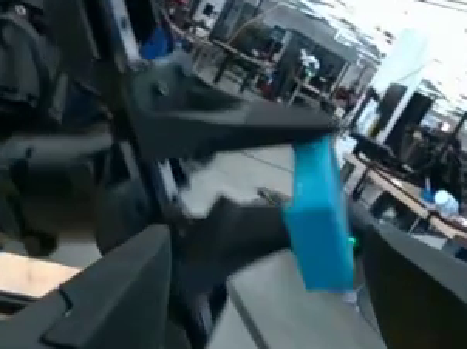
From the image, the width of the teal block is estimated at 19 mm.
